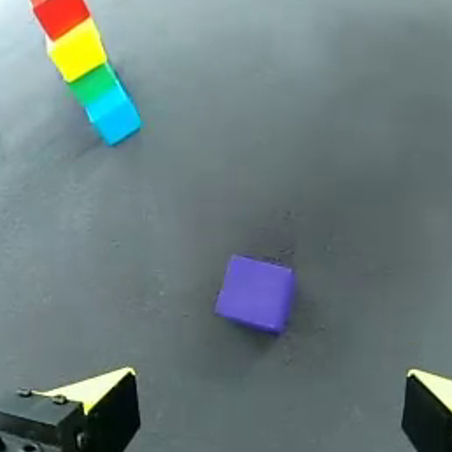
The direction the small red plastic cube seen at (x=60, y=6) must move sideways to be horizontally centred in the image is right.
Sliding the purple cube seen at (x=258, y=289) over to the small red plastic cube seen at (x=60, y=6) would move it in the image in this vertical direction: up.
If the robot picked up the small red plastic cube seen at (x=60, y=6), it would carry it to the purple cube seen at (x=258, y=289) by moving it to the right in the frame.
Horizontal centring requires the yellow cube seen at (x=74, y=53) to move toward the right.
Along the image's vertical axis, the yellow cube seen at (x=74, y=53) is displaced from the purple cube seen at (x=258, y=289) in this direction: up.
